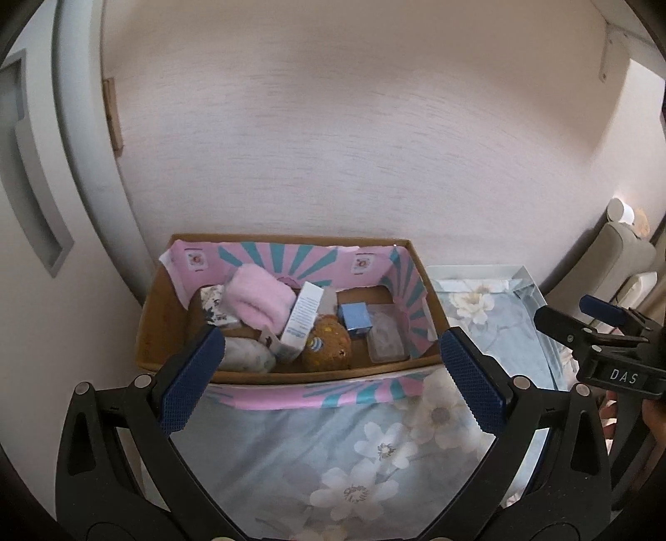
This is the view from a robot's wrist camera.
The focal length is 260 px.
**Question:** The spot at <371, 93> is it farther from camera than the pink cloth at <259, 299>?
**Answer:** no

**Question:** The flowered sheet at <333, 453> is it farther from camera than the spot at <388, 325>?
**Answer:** no

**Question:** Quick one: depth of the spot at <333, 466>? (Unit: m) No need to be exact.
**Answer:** 0.25 m

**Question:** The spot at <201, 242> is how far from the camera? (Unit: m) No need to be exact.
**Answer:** 0.29 m

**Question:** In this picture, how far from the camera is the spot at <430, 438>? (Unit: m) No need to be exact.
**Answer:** 0.28 m

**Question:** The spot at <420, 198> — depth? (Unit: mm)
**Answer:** 310 mm

